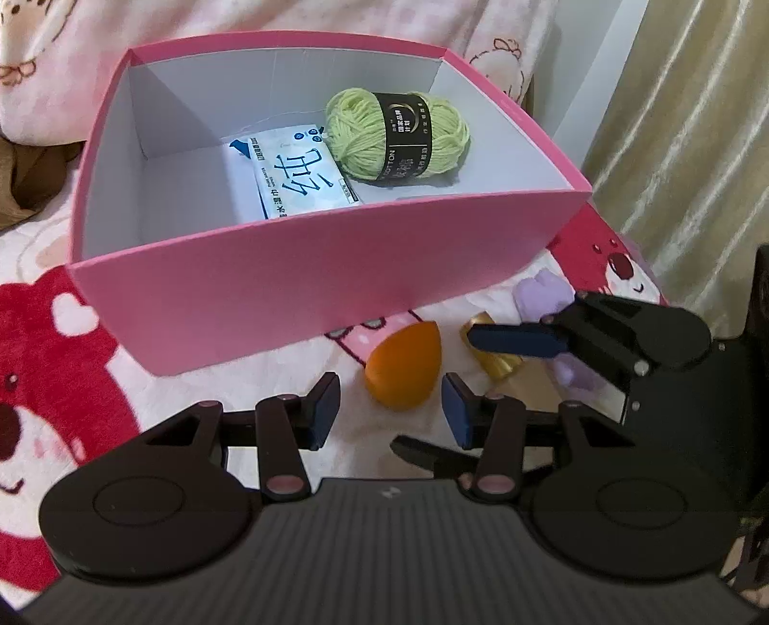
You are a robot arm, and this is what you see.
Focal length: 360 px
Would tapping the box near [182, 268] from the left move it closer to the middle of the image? Yes
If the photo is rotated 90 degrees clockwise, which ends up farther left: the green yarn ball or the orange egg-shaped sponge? The orange egg-shaped sponge
